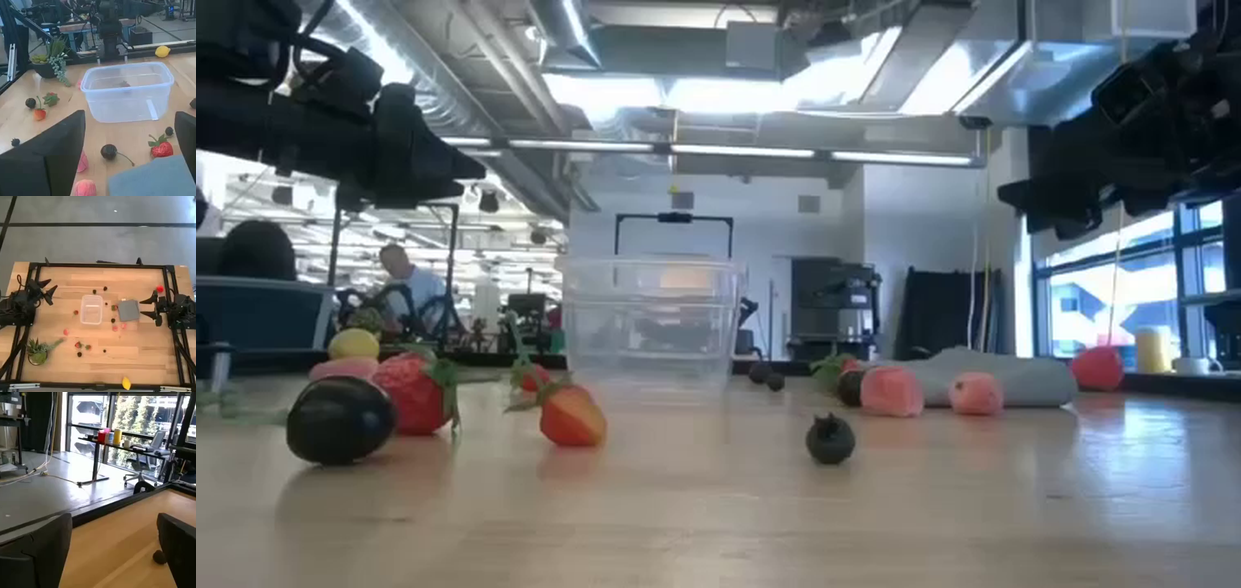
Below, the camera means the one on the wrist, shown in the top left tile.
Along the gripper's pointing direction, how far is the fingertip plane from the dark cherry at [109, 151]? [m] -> About 0.137 meters along the axis.
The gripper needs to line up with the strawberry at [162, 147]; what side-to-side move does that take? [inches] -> Looks like 2.3 inches to the right.
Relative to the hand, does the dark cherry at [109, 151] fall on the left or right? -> Easy: left.
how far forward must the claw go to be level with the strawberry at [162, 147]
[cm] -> Looks like 12.6 centimeters.
